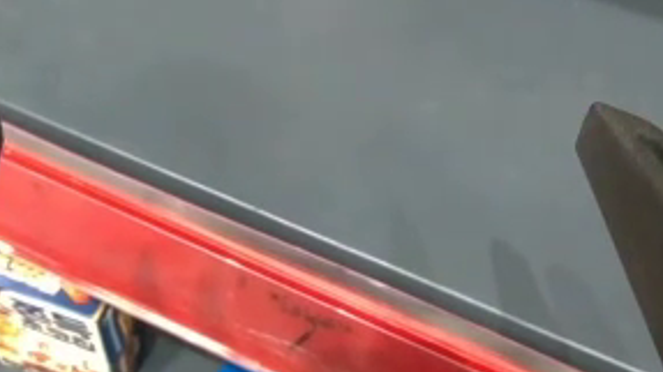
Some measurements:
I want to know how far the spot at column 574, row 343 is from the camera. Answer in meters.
0.235 meters.

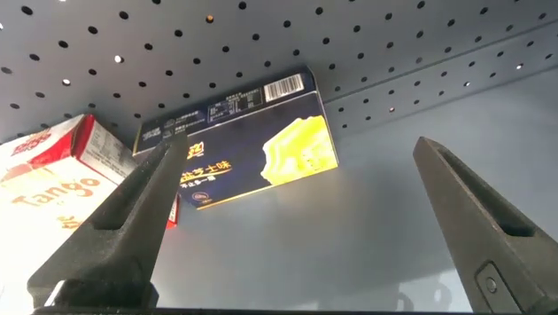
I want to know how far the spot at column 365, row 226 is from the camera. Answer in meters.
0.258 meters.

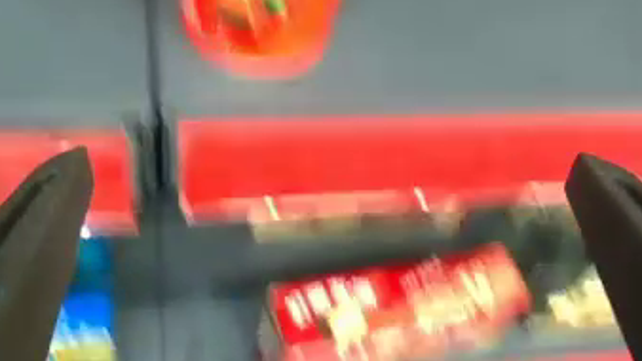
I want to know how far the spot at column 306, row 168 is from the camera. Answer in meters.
0.269 meters.

